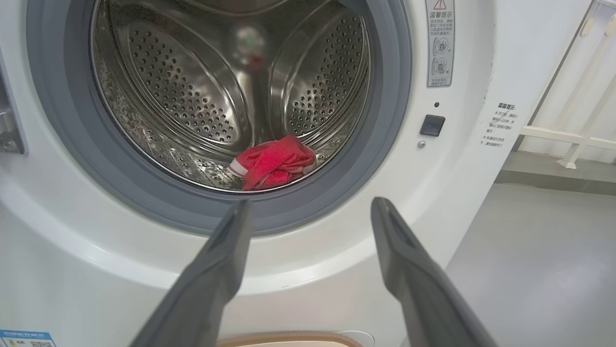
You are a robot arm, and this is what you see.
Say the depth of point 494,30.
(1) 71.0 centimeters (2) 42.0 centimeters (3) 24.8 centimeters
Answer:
3
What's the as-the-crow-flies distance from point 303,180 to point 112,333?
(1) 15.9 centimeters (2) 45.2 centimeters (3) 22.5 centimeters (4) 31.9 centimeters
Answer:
4
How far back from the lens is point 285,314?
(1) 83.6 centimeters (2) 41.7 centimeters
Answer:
2
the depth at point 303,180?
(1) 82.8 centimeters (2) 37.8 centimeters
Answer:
2
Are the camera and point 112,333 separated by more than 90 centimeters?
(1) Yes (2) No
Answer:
2
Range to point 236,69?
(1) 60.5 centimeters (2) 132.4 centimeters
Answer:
1
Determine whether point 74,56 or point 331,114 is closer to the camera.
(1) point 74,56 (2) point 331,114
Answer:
1
